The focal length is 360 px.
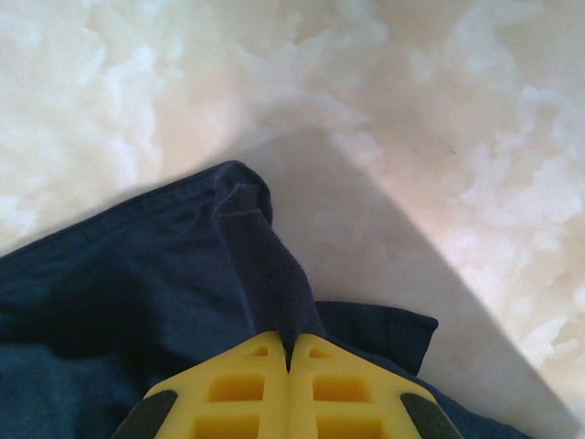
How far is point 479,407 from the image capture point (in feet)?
0.564

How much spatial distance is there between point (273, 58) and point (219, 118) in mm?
31

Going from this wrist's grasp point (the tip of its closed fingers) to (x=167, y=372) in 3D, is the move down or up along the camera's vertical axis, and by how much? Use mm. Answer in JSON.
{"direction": "down", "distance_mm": 34}

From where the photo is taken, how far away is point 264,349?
0.082 m

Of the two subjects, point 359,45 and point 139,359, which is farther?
point 139,359

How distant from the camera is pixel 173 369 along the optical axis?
163mm

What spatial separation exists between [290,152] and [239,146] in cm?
2.1

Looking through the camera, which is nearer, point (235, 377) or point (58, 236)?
point (235, 377)

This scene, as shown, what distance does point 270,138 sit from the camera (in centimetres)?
14.6

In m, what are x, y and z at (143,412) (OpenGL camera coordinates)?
(-0.023, -0.030, -0.057)

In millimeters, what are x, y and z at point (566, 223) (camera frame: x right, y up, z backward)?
(122, 0, -155)

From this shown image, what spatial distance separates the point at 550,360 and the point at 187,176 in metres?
0.187

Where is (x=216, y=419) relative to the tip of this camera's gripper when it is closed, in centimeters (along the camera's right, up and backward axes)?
(-1.2, 0.2, 3.5)

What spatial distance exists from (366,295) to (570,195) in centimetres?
9.7

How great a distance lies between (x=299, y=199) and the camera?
0.494ft

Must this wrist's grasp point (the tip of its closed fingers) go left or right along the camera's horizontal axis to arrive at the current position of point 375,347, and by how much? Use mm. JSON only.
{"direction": "right", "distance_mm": 39}

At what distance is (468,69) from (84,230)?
169mm

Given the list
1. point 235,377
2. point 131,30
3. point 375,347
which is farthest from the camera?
point 375,347

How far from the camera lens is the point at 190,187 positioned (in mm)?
146

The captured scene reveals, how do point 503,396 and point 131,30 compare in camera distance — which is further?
point 503,396

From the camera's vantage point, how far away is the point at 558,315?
16.3 cm

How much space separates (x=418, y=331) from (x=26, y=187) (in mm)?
179

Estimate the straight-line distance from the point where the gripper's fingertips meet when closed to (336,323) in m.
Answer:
0.068

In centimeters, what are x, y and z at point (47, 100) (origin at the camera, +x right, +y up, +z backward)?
(-9.5, 4.8, -14.1)

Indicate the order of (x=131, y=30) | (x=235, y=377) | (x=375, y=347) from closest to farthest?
(x=235, y=377)
(x=131, y=30)
(x=375, y=347)

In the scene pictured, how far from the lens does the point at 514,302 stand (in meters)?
0.162

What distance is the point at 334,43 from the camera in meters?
0.139
